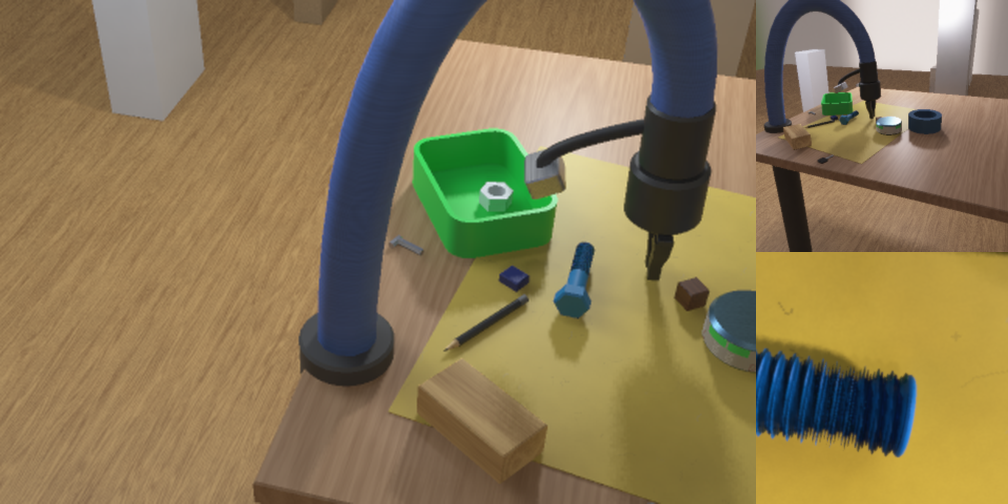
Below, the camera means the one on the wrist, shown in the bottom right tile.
measured depth of the surface at (967, 411) ... 11.4 cm
the surface at (932, 419) z distance from camera ... 11.4 cm
3D distance between the surface at (956, 463) and the surface at (967, 411) ... 1.7 cm
